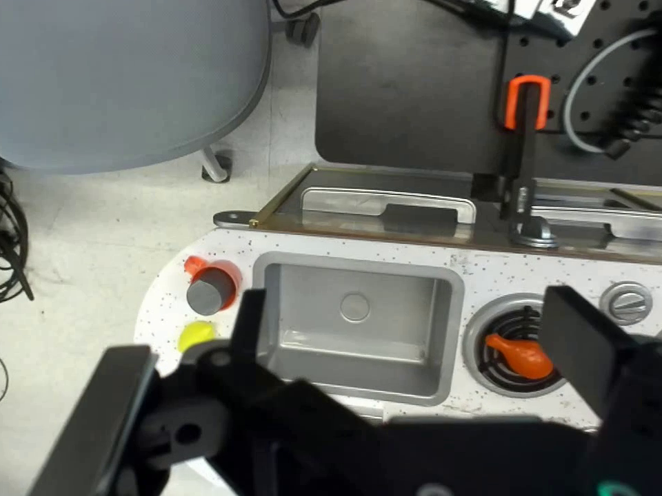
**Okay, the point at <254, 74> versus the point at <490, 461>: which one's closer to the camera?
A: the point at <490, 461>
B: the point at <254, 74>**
A

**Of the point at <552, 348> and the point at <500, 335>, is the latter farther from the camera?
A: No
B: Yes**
B

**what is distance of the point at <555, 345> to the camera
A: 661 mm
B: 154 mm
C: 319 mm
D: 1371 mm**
B

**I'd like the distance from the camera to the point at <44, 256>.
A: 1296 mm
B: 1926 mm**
A

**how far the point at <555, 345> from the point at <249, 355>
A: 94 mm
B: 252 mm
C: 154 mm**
A

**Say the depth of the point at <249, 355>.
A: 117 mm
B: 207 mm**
A

